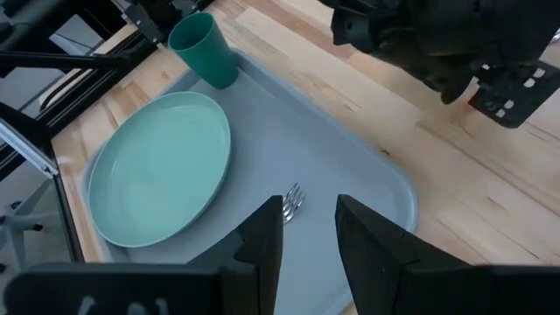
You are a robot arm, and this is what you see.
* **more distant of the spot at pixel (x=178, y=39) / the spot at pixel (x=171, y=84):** The spot at pixel (x=171, y=84).
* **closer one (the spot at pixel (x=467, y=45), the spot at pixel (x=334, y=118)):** The spot at pixel (x=467, y=45).
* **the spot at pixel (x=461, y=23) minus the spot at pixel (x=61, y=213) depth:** -12.3in.
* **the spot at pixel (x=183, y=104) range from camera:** 19.2in.
